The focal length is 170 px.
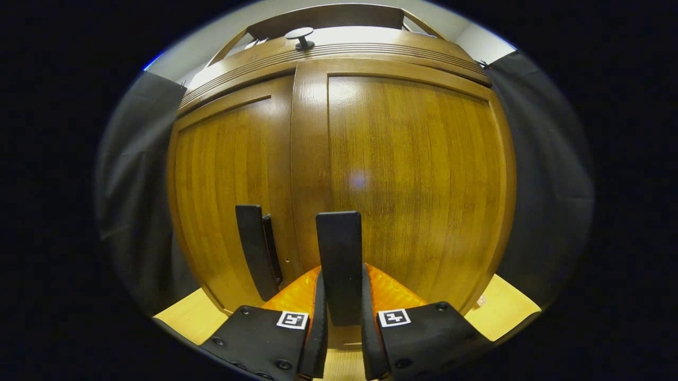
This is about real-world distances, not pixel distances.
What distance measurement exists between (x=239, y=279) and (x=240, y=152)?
0.670 feet

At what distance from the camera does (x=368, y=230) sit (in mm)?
168

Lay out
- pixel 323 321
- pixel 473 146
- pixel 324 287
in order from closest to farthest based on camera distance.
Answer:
pixel 323 321, pixel 324 287, pixel 473 146

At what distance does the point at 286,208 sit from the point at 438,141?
0.602 feet

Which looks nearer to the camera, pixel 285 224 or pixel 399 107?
pixel 399 107

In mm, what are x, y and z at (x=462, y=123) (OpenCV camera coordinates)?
(143, -95, 142)

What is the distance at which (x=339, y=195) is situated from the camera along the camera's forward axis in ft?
0.541

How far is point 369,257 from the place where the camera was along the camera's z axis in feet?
0.559

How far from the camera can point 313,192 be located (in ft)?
0.532

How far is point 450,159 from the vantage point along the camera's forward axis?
150 mm

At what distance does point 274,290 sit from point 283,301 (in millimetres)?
98

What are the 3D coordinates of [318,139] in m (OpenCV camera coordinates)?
(-0.021, -0.060, 0.155)

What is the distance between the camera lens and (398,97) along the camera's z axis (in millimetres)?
144

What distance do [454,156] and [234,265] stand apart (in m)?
0.321

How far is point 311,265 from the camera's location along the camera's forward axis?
163 millimetres

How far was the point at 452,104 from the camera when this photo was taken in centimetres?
14.0

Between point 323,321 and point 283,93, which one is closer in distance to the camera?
point 323,321

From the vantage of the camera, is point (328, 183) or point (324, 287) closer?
point (324, 287)

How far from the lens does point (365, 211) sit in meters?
0.164

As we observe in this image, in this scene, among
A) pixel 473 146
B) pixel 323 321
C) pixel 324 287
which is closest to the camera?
pixel 323 321

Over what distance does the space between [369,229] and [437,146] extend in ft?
0.400

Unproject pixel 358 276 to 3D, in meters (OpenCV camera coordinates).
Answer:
(0.014, 0.071, 0.115)

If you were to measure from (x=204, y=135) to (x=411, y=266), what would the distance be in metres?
0.343
